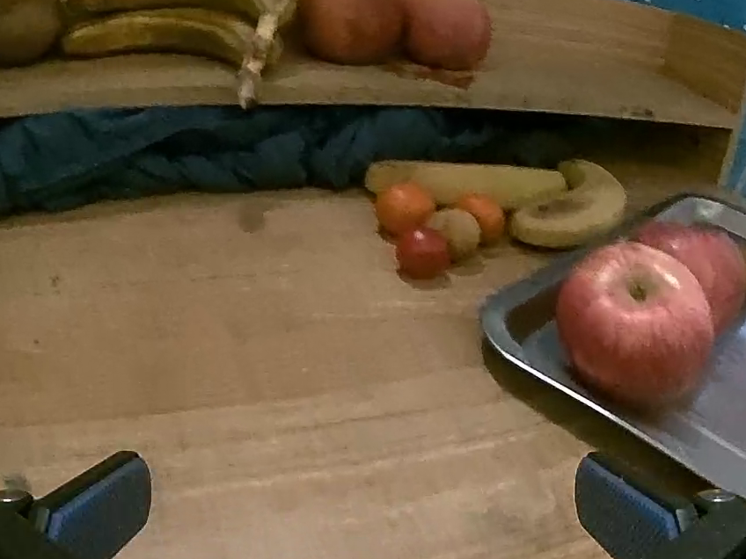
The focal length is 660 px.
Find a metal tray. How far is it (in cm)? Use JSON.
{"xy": [739, 432], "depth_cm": 24.4}
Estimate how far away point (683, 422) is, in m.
0.247
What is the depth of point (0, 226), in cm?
32.4
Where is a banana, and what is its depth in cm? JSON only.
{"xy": [563, 222], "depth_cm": 35.4}
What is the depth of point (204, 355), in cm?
25.5
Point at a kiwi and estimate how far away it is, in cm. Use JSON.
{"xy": [15, 28], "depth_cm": 34.1}
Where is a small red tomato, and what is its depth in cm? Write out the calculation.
Location: (421, 250)
Endpoints: (396, 253), (449, 253)
Apparent size = 449 - 396 = 53 px
True size ~ 2.6 cm
Depth = focal length * true size / apparent size = 660 * 2.6 / 53 = 32.4 cm
